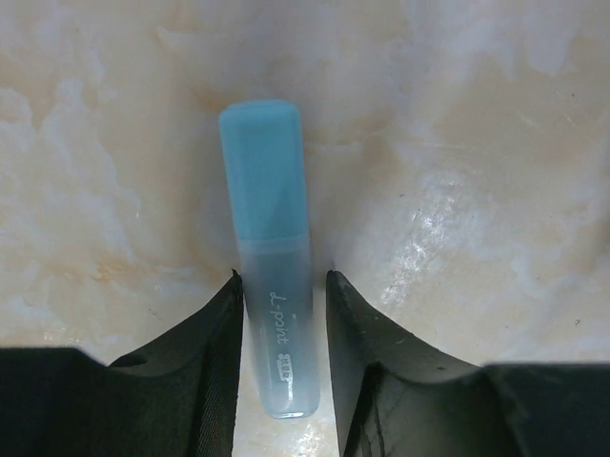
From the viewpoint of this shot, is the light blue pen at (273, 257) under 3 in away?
No

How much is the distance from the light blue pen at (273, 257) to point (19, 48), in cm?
10.2

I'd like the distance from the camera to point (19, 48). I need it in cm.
12.3

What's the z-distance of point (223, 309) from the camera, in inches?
4.2

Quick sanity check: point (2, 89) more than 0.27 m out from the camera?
No

